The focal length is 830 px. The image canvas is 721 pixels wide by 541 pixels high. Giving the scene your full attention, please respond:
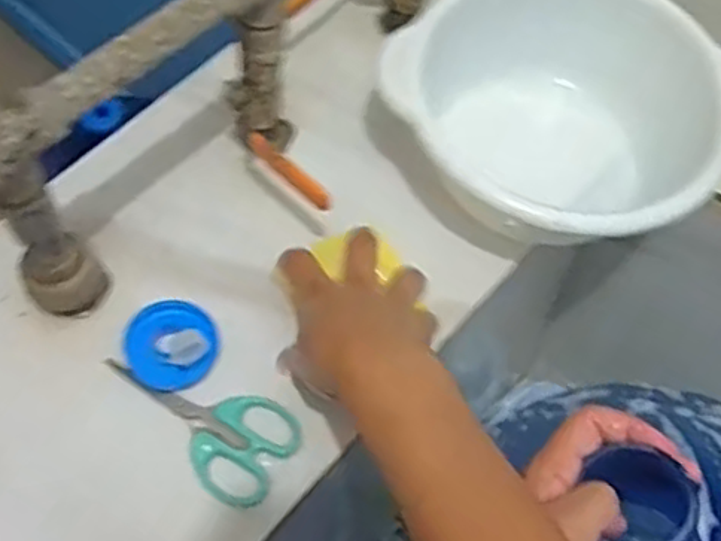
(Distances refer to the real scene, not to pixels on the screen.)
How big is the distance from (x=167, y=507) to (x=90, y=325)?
12.4cm

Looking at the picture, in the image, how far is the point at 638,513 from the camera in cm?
40.4

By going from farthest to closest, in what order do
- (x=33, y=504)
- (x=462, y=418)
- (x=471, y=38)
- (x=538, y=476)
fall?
(x=471, y=38) → (x=33, y=504) → (x=538, y=476) → (x=462, y=418)

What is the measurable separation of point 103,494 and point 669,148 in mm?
419

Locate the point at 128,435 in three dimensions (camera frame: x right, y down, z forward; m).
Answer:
(-0.135, 0.097, 0.480)

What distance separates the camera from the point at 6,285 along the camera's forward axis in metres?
0.521

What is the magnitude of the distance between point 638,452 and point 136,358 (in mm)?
281

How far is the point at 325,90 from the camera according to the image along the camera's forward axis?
66.7cm

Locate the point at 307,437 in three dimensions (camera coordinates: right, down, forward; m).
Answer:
(-0.031, 0.098, 0.488)

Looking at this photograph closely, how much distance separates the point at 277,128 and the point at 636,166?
0.813 feet

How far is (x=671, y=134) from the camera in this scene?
1.840ft

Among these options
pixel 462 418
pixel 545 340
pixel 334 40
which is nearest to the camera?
pixel 462 418

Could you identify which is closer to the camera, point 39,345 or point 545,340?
point 39,345

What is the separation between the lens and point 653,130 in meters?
0.564

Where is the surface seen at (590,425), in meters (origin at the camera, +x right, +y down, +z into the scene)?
(0.108, 0.073, 0.397)

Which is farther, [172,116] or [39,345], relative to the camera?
[172,116]

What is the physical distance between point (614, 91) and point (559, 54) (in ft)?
0.146

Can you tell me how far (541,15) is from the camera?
543mm

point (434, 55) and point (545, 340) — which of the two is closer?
point (434, 55)

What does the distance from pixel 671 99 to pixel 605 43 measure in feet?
0.184

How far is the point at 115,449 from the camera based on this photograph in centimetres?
47.8

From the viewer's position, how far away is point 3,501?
461 mm

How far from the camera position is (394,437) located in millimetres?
355
